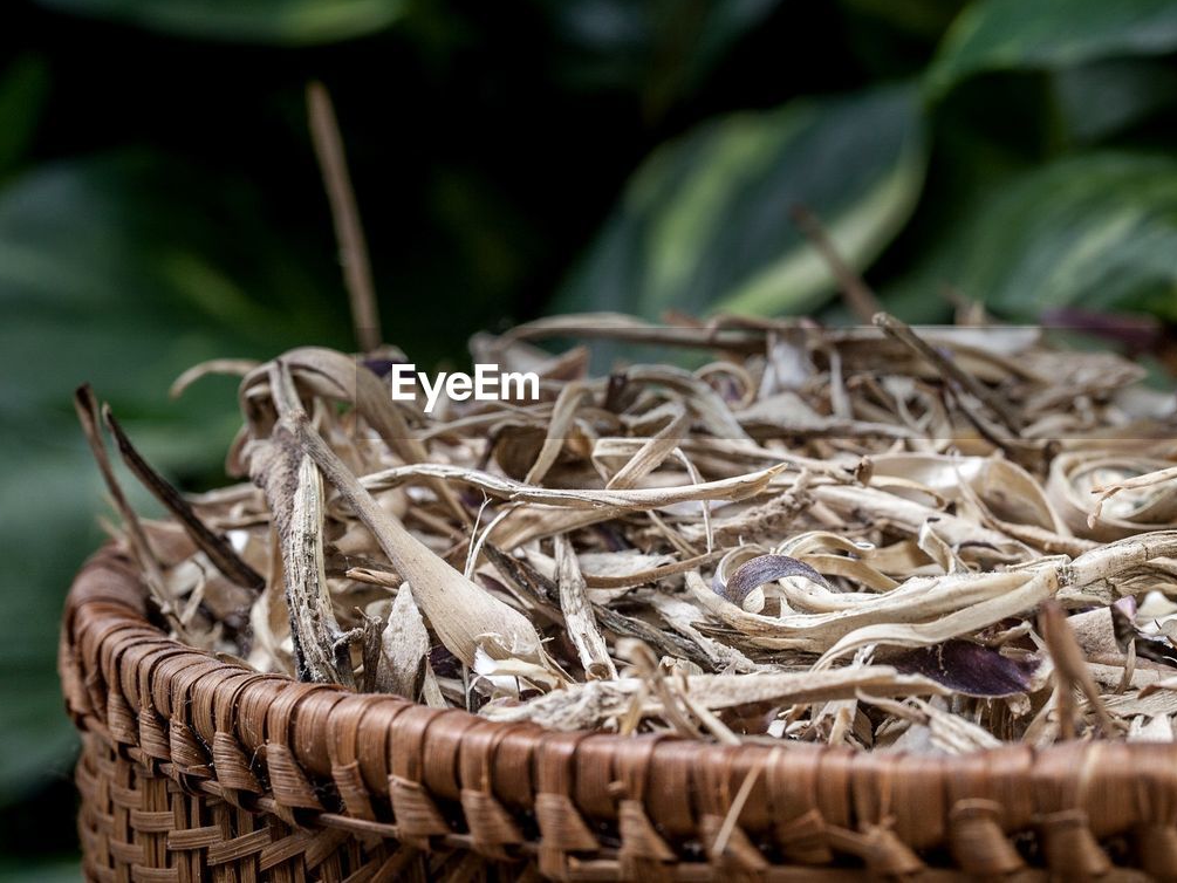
Depth comparison of the point at (511, 739) and the thin twig at (344, 216): the farther is the thin twig at (344, 216).
Along the camera's viewing axis, the point at (1034, 235) is 509 millimetres out.
Seen from the camera, of the point at (1087, 237) and the point at (211, 628) the further one is the point at (1087, 237).
